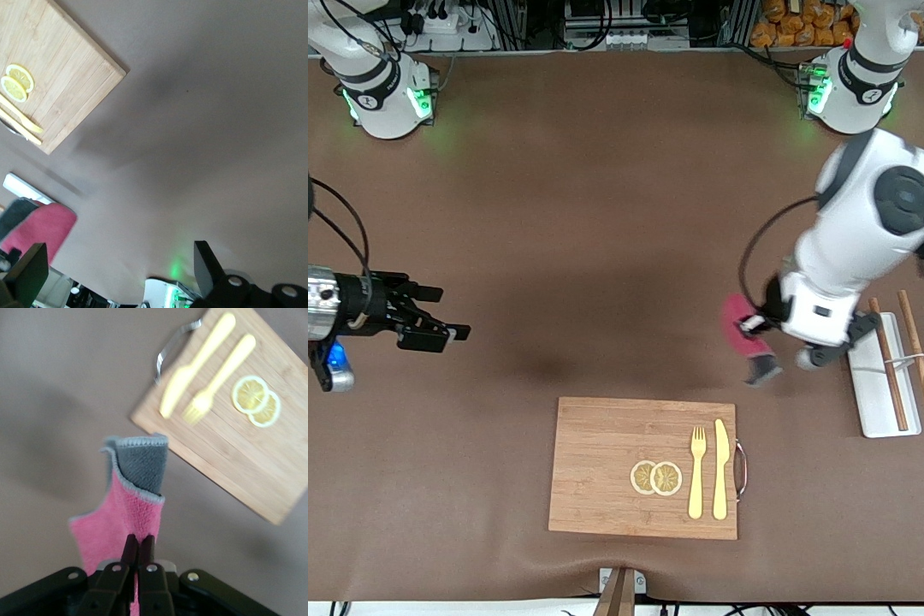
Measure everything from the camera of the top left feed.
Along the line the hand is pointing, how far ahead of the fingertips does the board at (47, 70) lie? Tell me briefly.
About 30.1 cm.
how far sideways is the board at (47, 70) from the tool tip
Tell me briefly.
Roughly 14.8 cm left for the board at (47, 70).
